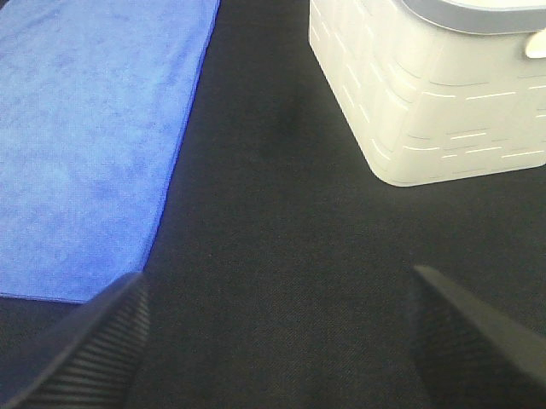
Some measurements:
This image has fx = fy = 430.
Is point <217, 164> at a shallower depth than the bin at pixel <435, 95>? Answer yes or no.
no

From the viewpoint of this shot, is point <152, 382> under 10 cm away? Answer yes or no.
no

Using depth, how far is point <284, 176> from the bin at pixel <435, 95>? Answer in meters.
around 0.170 m

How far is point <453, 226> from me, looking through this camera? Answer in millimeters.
around 418 mm

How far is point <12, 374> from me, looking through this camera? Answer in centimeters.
around 7.1 cm

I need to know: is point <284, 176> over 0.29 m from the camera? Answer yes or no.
yes

